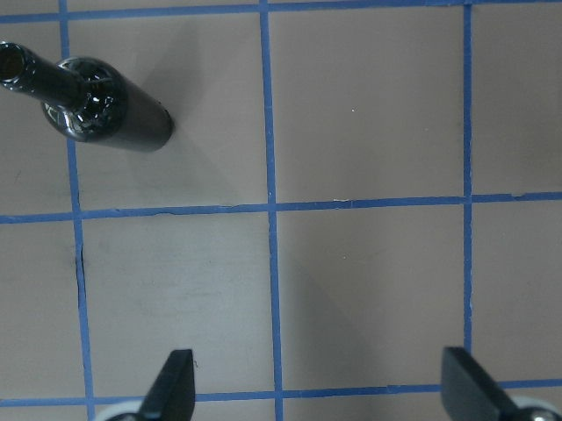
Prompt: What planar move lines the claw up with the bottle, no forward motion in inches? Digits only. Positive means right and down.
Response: [-6.5, -5.0]

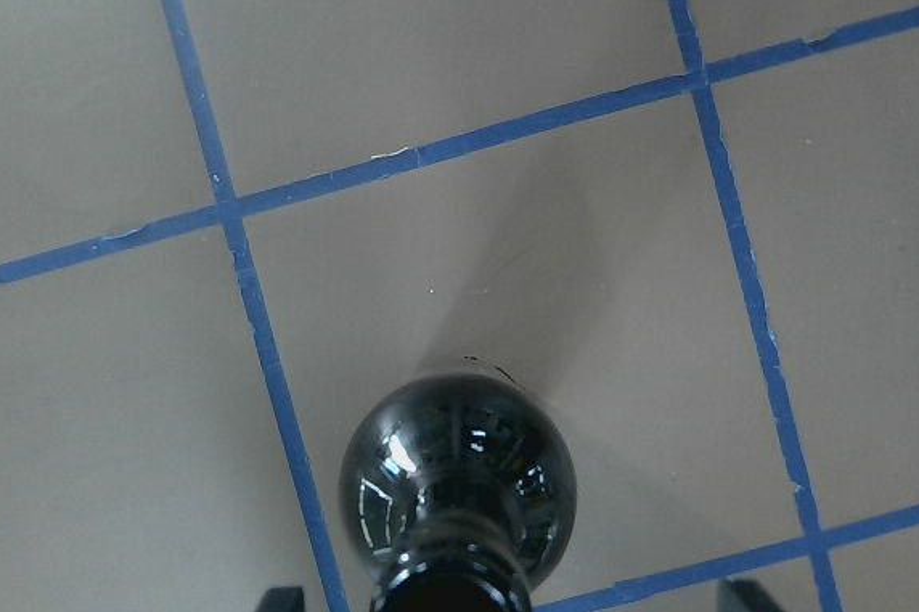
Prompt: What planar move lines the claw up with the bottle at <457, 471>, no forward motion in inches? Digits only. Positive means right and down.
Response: [-0.4, -0.8]

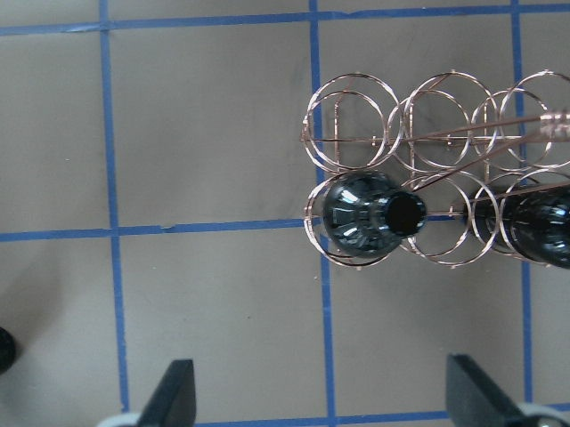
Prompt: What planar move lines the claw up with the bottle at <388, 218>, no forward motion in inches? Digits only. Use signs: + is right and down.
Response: [+1.7, -2.0]

